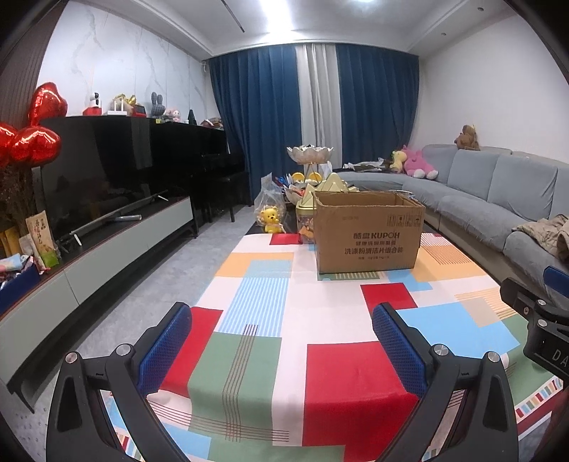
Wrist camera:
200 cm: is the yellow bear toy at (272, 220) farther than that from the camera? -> Nope.
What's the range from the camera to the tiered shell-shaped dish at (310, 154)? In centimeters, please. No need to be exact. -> 78 cm.
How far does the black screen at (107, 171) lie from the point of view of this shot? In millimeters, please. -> 1097 mm.
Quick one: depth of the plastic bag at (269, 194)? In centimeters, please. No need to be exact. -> 76 cm.
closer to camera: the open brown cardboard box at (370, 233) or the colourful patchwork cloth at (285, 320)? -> The colourful patchwork cloth.
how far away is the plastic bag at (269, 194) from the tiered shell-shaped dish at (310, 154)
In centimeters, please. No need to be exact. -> 23 cm.
